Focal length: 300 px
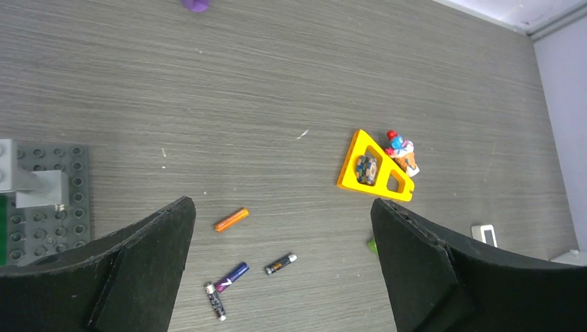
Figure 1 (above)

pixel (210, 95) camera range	39 centimetres
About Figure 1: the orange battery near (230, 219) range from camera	36 centimetres
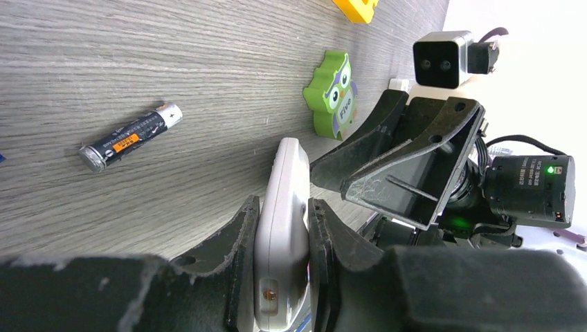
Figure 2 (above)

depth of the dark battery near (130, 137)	12 centimetres
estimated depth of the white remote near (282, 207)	12 centimetres
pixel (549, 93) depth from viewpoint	61 centimetres
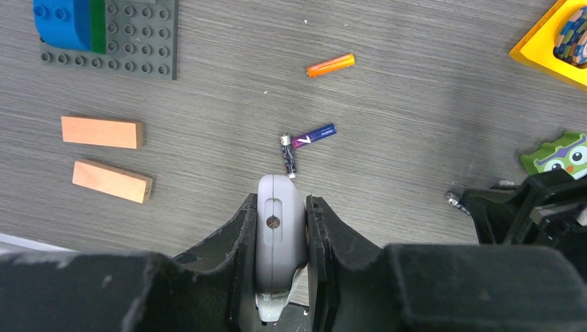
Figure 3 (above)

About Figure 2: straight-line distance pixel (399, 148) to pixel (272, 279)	14 centimetres
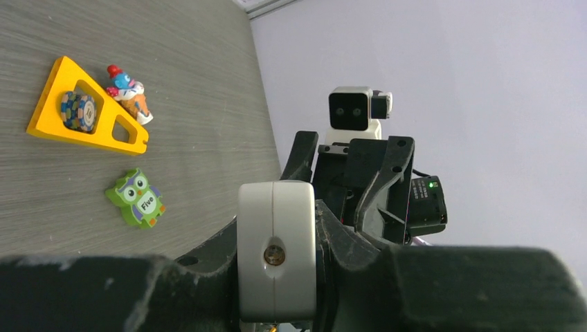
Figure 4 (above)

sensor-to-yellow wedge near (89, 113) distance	33 centimetres
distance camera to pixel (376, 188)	22 centimetres
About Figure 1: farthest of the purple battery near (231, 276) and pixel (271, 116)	pixel (271, 116)
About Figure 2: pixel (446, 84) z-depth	26 centimetres
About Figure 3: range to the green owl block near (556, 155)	27 centimetres
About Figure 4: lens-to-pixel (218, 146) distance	59 centimetres
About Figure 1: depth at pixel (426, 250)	9 centimetres
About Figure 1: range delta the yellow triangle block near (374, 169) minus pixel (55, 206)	16 centimetres
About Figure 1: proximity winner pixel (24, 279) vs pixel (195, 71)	pixel (24, 279)
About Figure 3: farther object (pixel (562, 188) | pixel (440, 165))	pixel (440, 165)
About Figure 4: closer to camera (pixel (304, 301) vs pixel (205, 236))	pixel (304, 301)
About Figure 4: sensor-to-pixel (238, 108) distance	70 centimetres
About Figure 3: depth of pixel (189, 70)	28 centimetres
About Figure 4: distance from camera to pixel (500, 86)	72 centimetres
